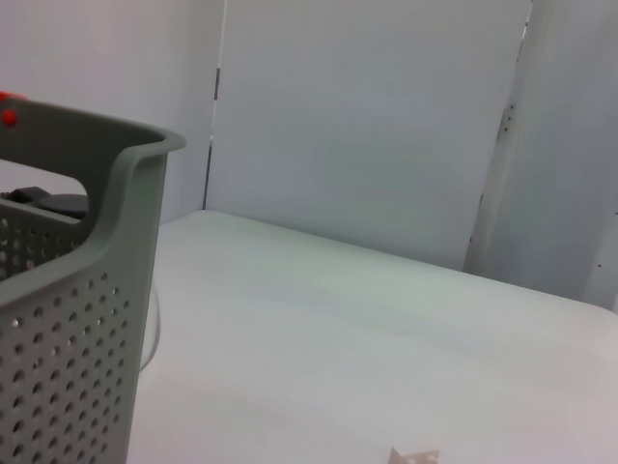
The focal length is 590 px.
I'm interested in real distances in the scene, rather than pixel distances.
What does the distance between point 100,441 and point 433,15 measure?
662mm

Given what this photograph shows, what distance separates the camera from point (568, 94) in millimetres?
754

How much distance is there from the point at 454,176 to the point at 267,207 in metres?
0.268

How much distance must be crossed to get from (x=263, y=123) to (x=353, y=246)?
8.52 inches

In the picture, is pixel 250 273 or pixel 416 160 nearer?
pixel 250 273

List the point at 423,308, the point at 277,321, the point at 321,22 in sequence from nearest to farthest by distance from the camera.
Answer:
the point at 277,321 < the point at 423,308 < the point at 321,22

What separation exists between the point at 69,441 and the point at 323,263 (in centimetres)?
50.5

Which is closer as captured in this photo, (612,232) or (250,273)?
(250,273)

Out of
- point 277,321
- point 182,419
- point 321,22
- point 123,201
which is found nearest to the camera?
point 123,201

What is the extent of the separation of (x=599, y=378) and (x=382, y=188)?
37.7cm

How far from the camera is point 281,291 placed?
24.47 inches

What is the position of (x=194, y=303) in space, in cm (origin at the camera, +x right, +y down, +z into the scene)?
(-10.3, 6.4, 56.0)

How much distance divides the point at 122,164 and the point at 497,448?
328 mm

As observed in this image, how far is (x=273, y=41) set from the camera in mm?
802

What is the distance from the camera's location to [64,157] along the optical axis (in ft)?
1.060

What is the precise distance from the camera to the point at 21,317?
0.643 ft

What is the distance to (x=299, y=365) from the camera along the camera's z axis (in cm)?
47.8

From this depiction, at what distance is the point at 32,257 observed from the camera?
1.136 ft

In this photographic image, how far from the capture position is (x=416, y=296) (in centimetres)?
67.5

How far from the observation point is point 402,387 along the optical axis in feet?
1.546

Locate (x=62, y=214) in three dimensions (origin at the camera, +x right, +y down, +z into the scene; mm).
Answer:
(-153, -14, 376)

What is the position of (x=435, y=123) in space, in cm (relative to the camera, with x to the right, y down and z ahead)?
(17.7, -15.1, 79.0)
